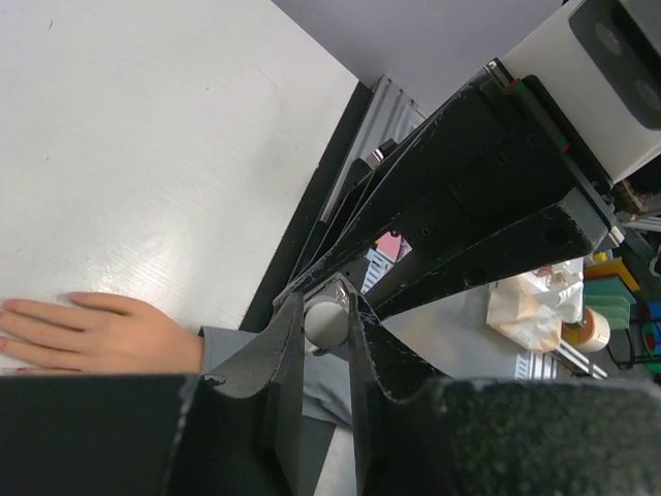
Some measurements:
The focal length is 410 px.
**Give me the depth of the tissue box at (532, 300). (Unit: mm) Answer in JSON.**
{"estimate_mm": 691}

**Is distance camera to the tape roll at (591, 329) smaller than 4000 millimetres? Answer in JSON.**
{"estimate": true}

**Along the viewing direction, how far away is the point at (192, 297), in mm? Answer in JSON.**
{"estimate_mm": 452}

